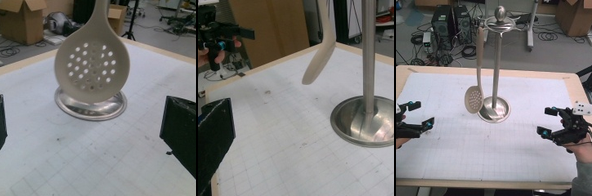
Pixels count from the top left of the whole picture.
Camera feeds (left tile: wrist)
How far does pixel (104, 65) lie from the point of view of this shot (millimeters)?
269 mm
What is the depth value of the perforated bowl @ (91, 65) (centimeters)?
27.1 cm
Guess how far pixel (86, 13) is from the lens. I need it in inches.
116.8 in
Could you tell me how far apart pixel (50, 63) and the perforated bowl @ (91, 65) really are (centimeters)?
26.7 cm
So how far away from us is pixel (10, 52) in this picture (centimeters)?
198.9 cm
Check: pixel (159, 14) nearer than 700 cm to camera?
yes
